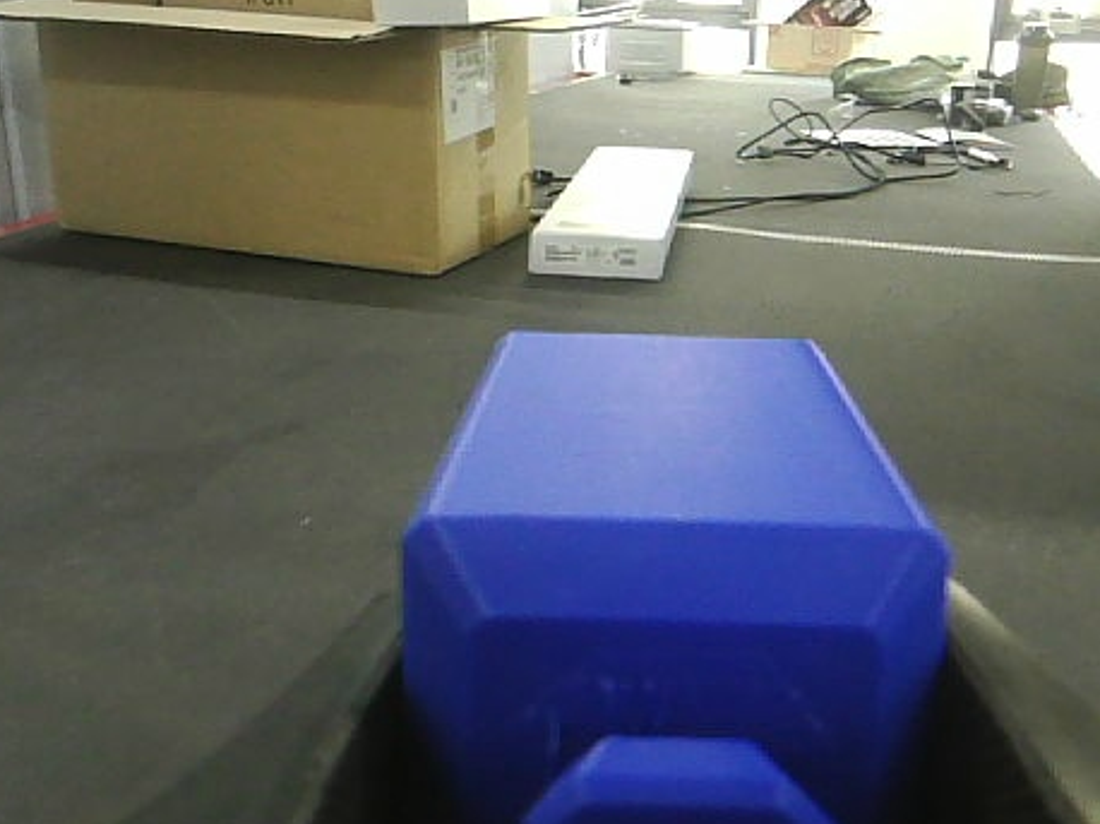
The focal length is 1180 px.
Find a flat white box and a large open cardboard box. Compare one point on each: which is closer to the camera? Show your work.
Flat white box: at (613, 210), depth ≈ 132.2 cm
Large open cardboard box: at (253, 138), depth ≈ 119.6 cm
Comparison: 119.6 < 132.2
Answer: large open cardboard box
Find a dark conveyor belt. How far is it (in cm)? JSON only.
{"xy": [157, 464], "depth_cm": 75.7}
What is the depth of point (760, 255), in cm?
134.9
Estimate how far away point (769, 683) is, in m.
0.092
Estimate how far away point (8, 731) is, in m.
0.502
